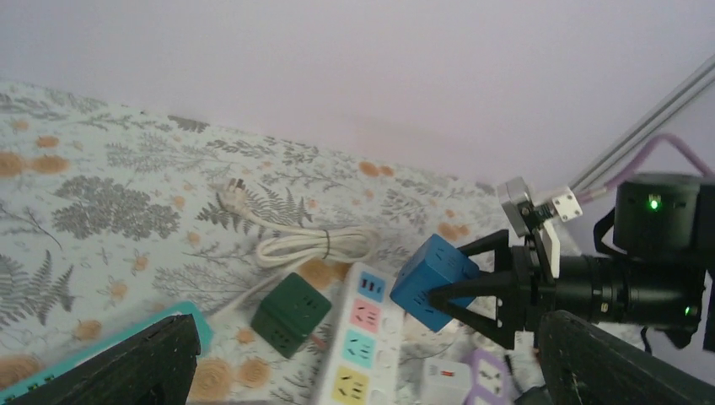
Suppose the green cube near 293,307 is rotated so it points at the blue cube near 438,266. Does it then point right or left in the camera's view?
right
Going to the white cube near 445,387 after the green cube near 293,307, would the gripper head left or right?
right
